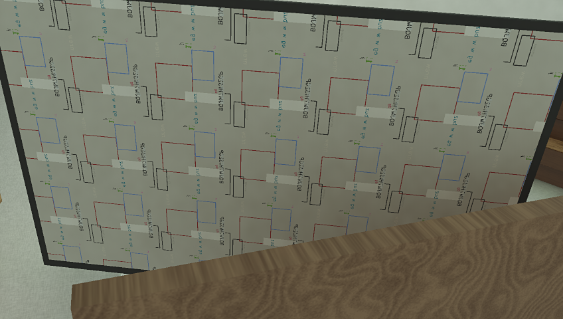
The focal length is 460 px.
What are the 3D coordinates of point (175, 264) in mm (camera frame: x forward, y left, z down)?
(589, 134, 134)

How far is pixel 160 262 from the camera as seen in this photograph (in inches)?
23.21

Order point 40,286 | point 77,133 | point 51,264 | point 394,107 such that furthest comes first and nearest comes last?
point 40,286 → point 51,264 → point 77,133 → point 394,107

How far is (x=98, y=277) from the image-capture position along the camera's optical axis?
161.5 centimetres

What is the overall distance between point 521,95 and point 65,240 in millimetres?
549

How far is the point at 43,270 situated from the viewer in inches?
64.23

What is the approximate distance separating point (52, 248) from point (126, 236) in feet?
0.346

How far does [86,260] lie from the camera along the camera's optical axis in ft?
1.966

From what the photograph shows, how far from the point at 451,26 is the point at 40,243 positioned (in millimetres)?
545

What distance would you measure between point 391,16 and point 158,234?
0.366m

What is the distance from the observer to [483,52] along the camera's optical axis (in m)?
0.433

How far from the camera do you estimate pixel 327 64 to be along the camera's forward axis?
0.452 metres

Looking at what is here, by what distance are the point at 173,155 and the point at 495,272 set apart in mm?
339

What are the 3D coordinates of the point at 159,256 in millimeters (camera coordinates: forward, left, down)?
(585, 153, 122)

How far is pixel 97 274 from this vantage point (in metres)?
1.629

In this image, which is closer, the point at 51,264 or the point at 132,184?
the point at 132,184

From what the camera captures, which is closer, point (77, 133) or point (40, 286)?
point (77, 133)

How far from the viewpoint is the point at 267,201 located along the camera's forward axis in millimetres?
532

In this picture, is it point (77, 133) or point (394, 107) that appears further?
point (77, 133)

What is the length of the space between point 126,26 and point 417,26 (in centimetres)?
27.8

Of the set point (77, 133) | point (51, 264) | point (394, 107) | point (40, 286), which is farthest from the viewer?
point (40, 286)

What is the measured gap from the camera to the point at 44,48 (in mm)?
471

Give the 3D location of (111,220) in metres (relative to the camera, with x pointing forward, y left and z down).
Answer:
(0.565, 0.207, 0.074)
